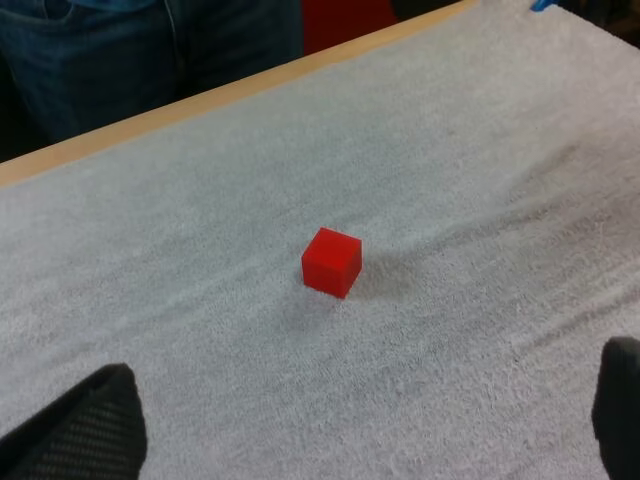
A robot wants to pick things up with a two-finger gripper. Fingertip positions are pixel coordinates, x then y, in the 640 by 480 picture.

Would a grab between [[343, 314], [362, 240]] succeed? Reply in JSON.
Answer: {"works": true}

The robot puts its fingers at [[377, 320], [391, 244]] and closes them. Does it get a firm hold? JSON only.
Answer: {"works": false, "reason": "misses"}

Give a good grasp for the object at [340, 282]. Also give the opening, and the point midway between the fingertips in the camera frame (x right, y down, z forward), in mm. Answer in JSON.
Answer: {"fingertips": [[302, 249], [363, 295]], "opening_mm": 76, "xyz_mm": [-1, 18, 536]}

